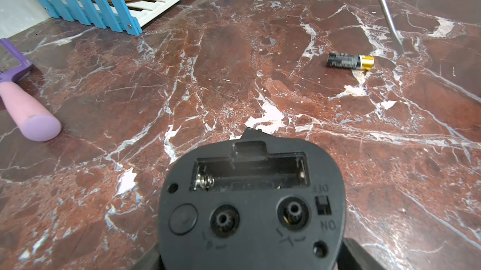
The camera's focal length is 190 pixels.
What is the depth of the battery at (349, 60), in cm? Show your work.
Real span ≈ 5.0 cm
Edges: (327, 59), (373, 63)
Span in the image = √((373 - 327)² + (63 - 59)²) = 46 px
Depth = focal length × real span / span in the image = 190 × 5.0 / 46 = 20.7 cm
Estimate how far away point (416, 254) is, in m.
0.119
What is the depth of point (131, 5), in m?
0.315
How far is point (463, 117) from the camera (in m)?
0.178
